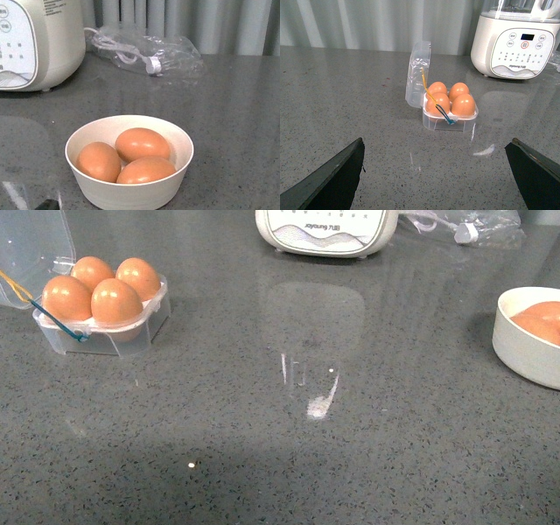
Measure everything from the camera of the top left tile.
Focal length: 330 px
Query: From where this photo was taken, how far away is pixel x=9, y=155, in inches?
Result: 14.4 in
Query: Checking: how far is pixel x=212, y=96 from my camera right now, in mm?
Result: 523 mm
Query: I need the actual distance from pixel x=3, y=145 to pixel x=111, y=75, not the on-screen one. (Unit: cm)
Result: 26.5 cm
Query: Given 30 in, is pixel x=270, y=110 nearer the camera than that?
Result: yep
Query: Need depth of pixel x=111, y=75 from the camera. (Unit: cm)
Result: 60.4 cm
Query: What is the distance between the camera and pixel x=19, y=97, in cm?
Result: 51.1 cm
